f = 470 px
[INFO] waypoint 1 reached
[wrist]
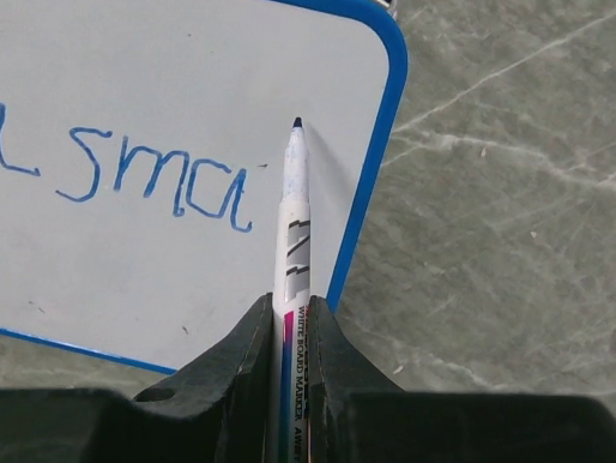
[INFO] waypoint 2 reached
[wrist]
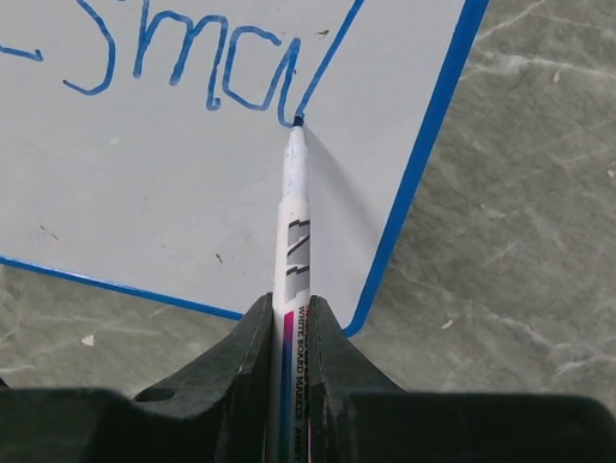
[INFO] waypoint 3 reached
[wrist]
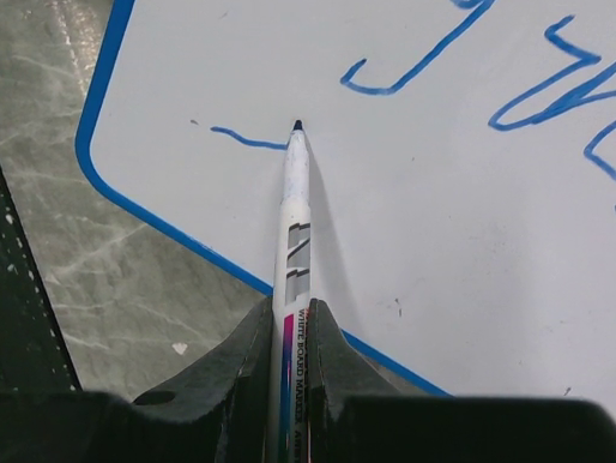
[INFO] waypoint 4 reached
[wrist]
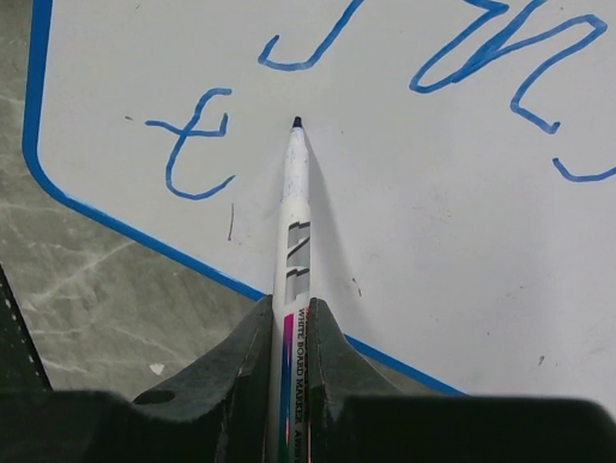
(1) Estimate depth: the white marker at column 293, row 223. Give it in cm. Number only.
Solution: 13.8
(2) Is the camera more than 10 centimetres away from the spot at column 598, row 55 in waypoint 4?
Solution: yes
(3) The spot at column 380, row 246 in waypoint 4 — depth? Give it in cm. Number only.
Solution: 18.3
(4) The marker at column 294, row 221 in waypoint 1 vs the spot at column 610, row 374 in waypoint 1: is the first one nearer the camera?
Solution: yes
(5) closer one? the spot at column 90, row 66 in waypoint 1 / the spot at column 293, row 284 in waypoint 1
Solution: spot at column 293, row 284 in waypoint 1
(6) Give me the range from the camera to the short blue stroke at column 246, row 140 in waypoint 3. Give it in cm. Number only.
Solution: 16.2
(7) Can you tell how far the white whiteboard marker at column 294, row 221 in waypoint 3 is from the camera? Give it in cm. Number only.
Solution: 13.6
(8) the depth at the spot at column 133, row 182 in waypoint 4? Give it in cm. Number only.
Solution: 19.0
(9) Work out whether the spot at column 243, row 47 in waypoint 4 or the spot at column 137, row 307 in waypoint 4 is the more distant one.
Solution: spot at column 137, row 307 in waypoint 4
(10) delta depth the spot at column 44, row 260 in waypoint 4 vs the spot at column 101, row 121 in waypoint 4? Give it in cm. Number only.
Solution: 14.0
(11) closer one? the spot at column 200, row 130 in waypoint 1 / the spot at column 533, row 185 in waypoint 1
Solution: spot at column 200, row 130 in waypoint 1
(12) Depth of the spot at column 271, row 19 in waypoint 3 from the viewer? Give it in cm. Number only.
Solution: 13.8
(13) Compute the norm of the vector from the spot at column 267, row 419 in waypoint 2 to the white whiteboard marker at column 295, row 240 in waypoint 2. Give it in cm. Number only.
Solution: 4.8
